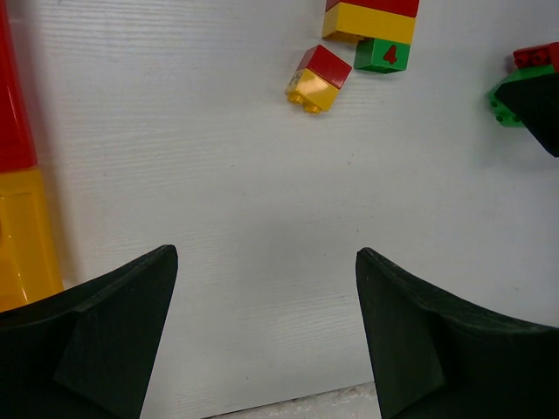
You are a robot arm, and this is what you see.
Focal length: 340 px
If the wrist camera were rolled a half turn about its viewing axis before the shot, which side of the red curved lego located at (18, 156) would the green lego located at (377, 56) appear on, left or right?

Left

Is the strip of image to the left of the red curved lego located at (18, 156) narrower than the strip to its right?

Yes

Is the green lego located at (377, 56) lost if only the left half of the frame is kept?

Yes

